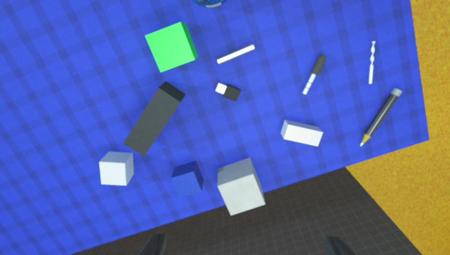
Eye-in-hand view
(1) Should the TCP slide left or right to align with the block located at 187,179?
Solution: left
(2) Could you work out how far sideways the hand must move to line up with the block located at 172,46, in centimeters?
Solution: 7.1 to the left
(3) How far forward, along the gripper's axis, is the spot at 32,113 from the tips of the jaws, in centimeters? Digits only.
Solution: 28.6
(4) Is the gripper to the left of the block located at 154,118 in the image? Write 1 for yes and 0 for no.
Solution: 0
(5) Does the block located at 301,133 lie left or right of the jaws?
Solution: right
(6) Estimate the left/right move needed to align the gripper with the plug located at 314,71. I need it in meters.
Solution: 0.110 to the right
